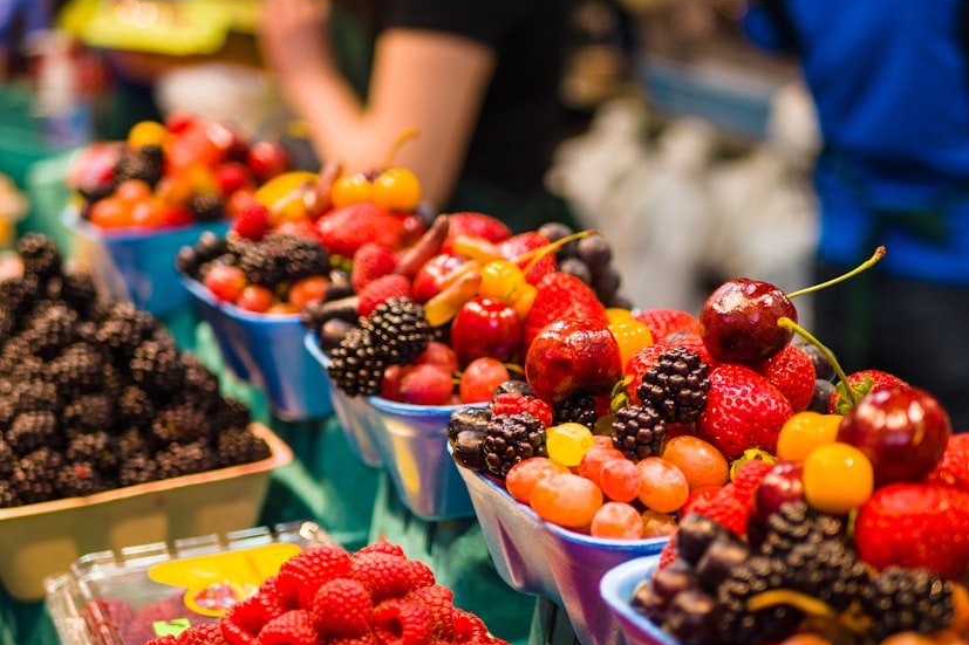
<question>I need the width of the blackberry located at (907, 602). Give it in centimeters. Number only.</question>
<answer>1.8</answer>
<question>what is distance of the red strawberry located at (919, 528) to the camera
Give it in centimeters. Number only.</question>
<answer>58.4</answer>
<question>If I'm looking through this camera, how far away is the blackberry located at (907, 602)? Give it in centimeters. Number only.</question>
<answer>56.0</answer>
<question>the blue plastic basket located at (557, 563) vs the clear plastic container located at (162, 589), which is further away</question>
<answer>clear plastic container</answer>
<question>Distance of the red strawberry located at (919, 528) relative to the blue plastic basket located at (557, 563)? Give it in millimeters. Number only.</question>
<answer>135</answer>
